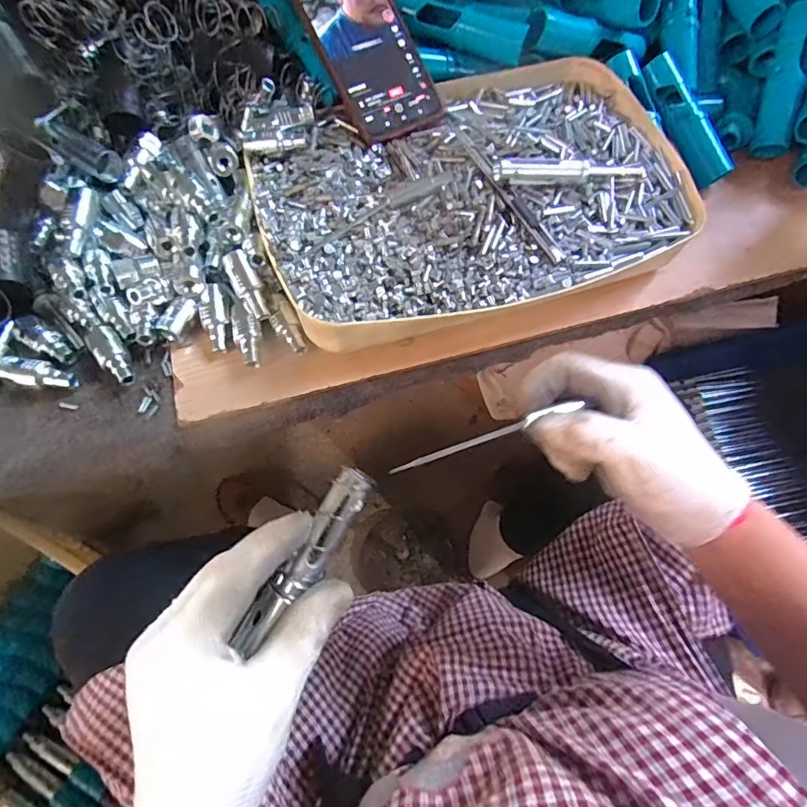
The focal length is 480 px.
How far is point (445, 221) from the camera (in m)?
0.367
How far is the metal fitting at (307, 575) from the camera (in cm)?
24.6
